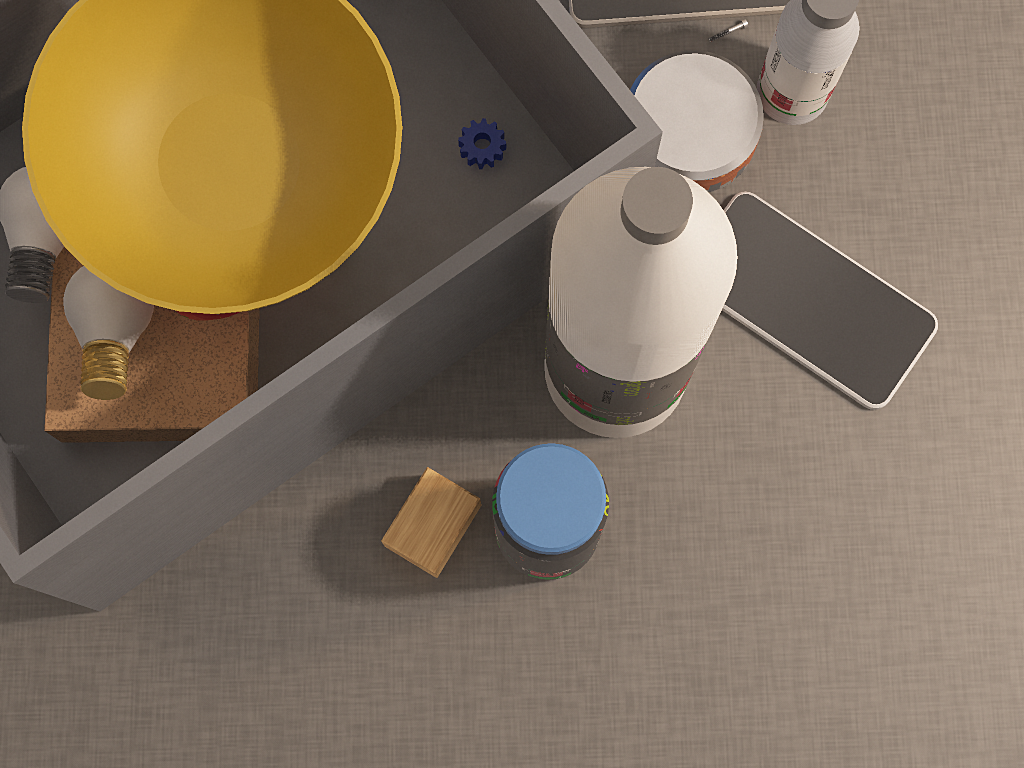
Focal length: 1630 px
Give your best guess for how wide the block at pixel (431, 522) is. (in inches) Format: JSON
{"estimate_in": 1.5}
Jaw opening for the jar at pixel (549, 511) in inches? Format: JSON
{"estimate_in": 2.4}
